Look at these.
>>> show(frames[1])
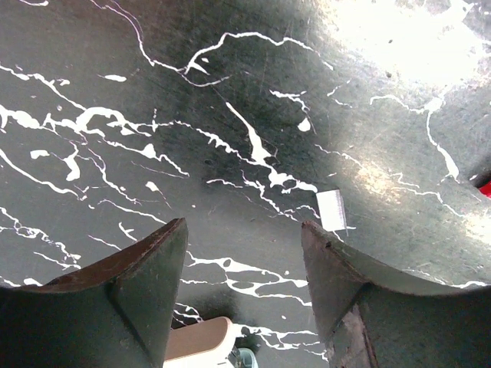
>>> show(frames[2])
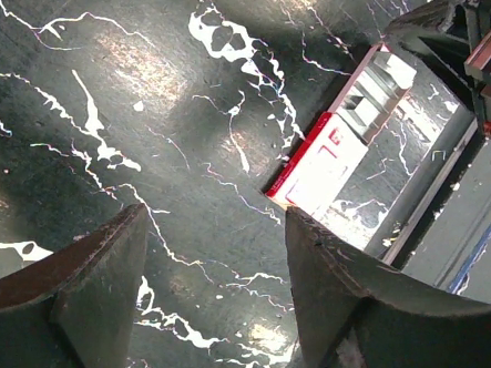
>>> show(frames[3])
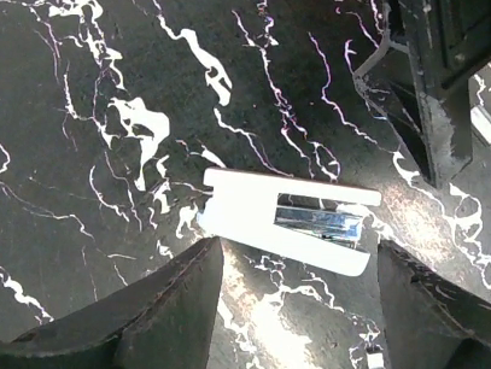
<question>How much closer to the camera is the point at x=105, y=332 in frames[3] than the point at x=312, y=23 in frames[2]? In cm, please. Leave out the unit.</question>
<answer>19.0</answer>
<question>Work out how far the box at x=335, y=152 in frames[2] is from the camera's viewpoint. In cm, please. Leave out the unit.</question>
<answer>28.4</answer>
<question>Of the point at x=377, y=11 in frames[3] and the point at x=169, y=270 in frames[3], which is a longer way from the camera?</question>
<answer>point at x=377, y=11 in frames[3]</answer>
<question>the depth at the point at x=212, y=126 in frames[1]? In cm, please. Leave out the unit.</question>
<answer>15.1</answer>
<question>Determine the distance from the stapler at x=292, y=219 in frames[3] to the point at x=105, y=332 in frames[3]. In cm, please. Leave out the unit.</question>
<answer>21.0</answer>
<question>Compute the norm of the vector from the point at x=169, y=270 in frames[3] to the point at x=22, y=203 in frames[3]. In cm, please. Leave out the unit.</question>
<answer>22.3</answer>
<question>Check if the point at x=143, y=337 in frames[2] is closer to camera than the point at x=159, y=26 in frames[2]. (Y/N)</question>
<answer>N.</answer>
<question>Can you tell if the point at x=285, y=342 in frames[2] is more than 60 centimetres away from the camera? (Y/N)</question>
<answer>N.</answer>
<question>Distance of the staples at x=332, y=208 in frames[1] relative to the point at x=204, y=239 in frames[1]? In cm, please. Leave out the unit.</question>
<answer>7.8</answer>
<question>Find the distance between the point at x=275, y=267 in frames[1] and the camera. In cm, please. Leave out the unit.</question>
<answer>18.5</answer>
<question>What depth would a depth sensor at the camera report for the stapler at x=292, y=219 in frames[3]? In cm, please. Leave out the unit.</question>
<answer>28.3</answer>
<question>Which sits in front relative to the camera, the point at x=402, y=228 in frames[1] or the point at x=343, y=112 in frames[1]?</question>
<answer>point at x=343, y=112 in frames[1]</answer>
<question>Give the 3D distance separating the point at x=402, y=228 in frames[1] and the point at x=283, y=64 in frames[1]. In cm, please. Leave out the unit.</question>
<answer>10.8</answer>
